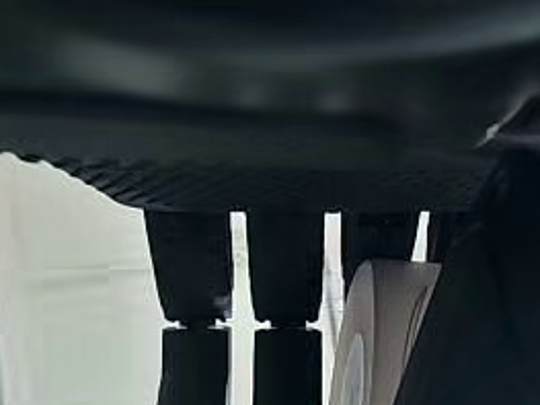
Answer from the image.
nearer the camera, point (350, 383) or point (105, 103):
point (105, 103)
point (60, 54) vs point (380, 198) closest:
point (60, 54)
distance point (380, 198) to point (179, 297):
0.071 metres
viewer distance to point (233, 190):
0.092 metres
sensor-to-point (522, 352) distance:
0.058 metres
